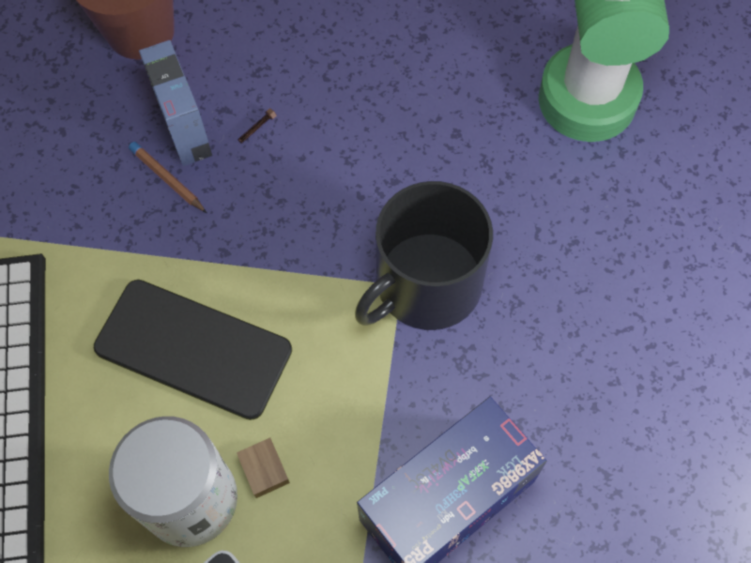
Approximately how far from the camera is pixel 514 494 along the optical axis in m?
0.754

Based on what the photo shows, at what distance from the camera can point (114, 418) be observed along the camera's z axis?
81.0cm

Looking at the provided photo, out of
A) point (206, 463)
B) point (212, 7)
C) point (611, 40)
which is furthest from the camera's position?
point (212, 7)

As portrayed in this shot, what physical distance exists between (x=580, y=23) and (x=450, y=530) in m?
0.400

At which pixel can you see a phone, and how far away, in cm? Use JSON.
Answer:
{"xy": [193, 349], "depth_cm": 82.5}

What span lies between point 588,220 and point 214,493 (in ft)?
1.322

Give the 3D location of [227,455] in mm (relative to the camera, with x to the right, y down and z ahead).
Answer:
(-118, 138, 797)

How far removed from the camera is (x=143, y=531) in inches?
30.47

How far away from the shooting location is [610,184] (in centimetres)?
89.2

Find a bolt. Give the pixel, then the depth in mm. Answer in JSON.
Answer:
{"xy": [257, 125], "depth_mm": 913}

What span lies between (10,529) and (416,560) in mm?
312

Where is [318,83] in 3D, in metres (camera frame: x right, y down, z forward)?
(-0.053, -0.186, 0.939)

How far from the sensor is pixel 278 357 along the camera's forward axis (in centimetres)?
82.1

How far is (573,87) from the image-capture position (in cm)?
88.0

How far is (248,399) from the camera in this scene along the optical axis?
80.7 centimetres

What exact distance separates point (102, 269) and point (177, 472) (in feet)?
0.825

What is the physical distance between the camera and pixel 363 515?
0.724 metres

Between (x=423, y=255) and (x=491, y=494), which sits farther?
(x=423, y=255)
